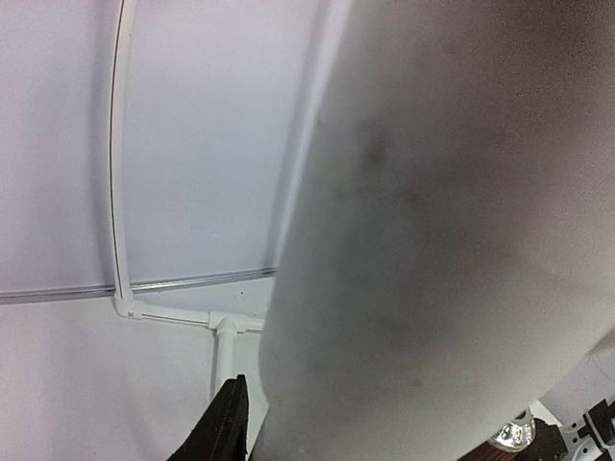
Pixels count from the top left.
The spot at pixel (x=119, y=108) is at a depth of 14.1 in.
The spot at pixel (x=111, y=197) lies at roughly 16.1 in from the camera.
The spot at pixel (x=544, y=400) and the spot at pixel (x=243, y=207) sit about 31.3 in from each other.
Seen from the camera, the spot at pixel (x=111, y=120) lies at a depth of 14.2 in.
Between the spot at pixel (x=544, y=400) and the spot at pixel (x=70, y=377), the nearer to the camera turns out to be the spot at pixel (x=70, y=377).
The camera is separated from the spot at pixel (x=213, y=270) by 26.5 in.
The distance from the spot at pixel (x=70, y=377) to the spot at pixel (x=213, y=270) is 14.5 in.
